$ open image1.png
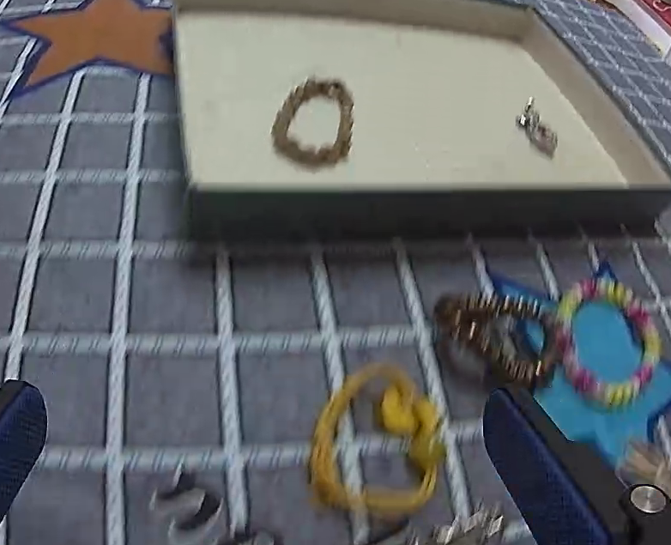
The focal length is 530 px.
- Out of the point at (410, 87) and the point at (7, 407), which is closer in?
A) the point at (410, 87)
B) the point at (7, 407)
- B
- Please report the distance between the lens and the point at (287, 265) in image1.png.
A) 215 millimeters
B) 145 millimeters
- A
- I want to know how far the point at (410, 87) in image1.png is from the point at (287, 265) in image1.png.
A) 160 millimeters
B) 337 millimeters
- A
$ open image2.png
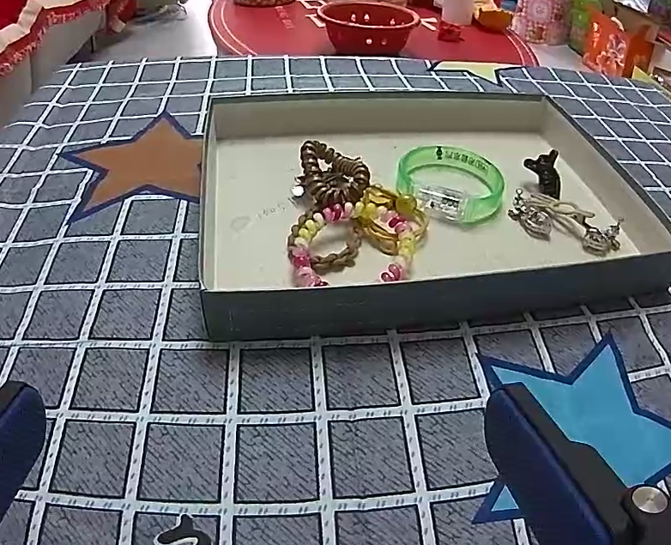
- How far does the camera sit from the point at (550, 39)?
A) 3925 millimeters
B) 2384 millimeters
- B
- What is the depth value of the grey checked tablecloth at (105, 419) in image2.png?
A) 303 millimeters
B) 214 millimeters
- B
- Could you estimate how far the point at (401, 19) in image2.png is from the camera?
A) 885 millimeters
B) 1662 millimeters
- A
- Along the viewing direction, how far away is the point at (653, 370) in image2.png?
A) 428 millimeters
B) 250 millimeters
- B
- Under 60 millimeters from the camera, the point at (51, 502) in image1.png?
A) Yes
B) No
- B
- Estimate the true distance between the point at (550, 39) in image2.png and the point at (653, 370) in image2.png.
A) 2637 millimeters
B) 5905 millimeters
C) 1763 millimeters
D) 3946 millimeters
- A
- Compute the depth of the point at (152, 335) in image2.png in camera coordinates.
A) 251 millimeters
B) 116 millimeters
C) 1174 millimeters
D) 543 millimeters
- A
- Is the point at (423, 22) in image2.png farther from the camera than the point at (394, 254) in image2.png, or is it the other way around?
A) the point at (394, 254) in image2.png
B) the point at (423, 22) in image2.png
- B
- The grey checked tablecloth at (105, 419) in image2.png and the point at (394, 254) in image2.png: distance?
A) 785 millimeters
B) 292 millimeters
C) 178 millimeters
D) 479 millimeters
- C
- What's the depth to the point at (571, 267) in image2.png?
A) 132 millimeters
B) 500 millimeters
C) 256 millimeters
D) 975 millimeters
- C
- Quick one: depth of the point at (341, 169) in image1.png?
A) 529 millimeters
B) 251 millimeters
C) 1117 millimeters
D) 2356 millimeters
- B
